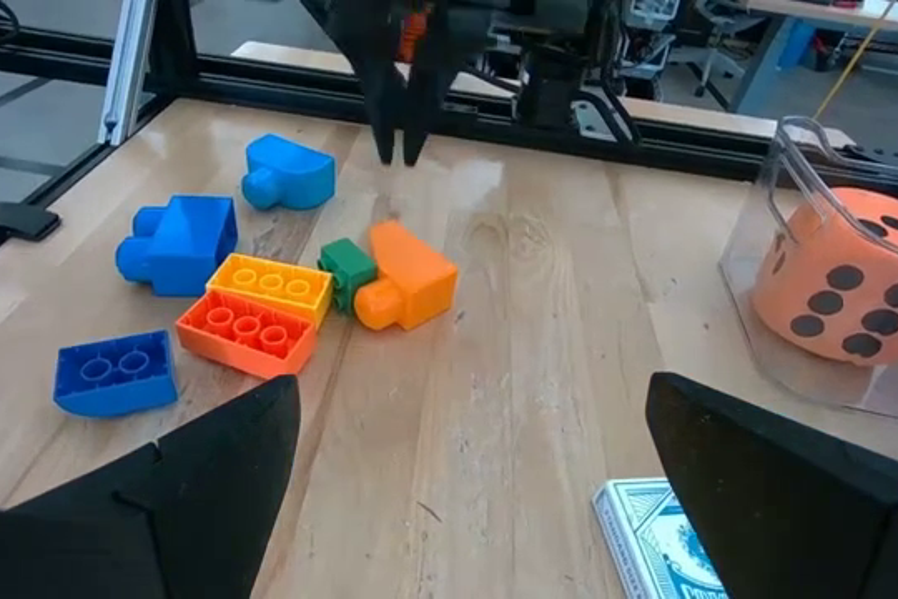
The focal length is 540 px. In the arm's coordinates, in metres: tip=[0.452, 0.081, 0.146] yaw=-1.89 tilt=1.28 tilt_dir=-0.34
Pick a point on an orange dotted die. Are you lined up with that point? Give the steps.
Orange dotted die: at (852, 298)
Going straight down, the gripper lands: below the image
Gap right in the image ≈ 0.241 m
Gap up in the image ≈ 0.165 m
Image right, in the arm's axes = (cos(yaw), sin(yaw)) = (cos(-1.89), sin(-1.89)) = (-0.314, -0.949)
Image up, in the arm's axes = (-sin(yaw), cos(yaw)) = (0.949, -0.314)
Move = gap right × image right + gap up × image up = 0.241 × (-0.314, -0.949) + 0.165 × (0.949, -0.314) = (0.081, -0.281) m
Target = tip + move = (0.452, 0.081) + (0.081, -0.281) = (0.533, -0.200) m
Length of the move = √(0.081² + (-0.281)²) = 0.292 m
Lined up (within 0.02 m)? 0.292 ≥ 0.02, so no
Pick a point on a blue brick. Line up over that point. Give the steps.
Blue brick: at (112, 371)
Going straight down, the gripper lands: below the image
Gap right in the image ≈ -0.145 m
Gap up in the image ≈ 0.102 m
Image right, in the arm's axes = (cos(yaw), sin(yaw)) = (cos(-1.89), sin(-1.89)) = (-0.314, -0.949)
Image up, in the arm's axes = (-sin(yaw), cos(yaw)) = (0.949, -0.314)
Move = gap right × image right + gap up × image up = -0.145 × (-0.314, -0.949) + 0.102 × (0.949, -0.314) = (0.142, 0.106) m
Target = tip + move = (0.452, 0.081) + (0.142, 0.106) = (0.594, 0.187) m
Length of the move = √(0.142² + 0.106²) = 0.177 m
Lined up before moving (within 0.02 m)? 0.177 ≥ 0.02, so no
